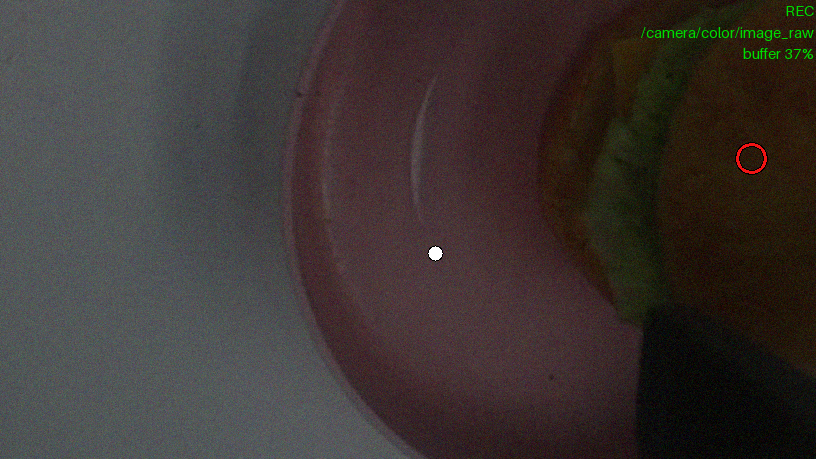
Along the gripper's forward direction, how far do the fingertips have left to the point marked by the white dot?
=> 5.3 inches.
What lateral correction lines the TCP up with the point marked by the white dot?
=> Right: 1.8 inches.
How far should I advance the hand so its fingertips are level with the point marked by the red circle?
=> 3.4 inches.
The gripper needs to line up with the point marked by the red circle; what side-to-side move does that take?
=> Right: 4.1 inches.
